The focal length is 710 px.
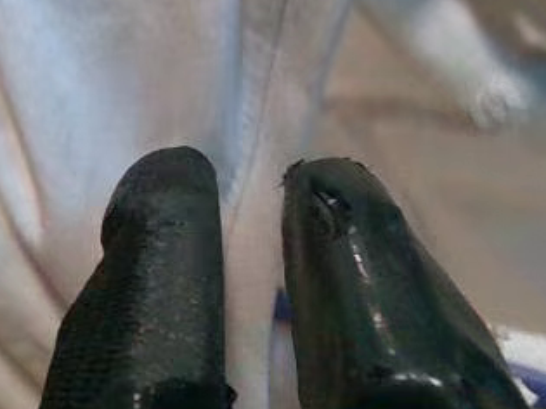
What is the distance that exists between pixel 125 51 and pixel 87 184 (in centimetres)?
2.5

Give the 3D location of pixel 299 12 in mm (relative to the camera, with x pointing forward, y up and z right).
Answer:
(95, 26, 3)

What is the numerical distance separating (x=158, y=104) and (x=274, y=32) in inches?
1.00

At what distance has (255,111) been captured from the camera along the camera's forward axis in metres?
0.102

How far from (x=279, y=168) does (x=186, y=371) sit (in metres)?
0.044

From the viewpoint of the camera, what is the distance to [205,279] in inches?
2.82

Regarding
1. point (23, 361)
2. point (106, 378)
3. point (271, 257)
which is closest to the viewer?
point (106, 378)

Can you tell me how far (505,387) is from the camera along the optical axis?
68mm

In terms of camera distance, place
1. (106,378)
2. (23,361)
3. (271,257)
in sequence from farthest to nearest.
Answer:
1. (23,361)
2. (271,257)
3. (106,378)

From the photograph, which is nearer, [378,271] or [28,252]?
[378,271]

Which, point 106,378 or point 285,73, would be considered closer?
point 106,378

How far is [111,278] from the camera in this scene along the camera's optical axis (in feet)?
0.231

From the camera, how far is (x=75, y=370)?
0.063 meters

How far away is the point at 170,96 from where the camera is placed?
111 millimetres

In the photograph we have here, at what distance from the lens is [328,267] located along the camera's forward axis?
0.074m

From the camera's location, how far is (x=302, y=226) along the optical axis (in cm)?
8.3

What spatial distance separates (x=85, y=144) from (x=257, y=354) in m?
0.050

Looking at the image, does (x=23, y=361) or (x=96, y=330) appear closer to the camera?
(x=96, y=330)

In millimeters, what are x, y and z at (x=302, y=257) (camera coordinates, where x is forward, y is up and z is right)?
(81, -6, 3)

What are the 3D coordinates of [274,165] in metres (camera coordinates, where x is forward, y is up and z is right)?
(0.100, 0.006, 0.000)

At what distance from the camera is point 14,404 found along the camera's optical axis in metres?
0.166

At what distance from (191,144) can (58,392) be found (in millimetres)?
53

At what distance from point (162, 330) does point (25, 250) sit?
0.256 feet
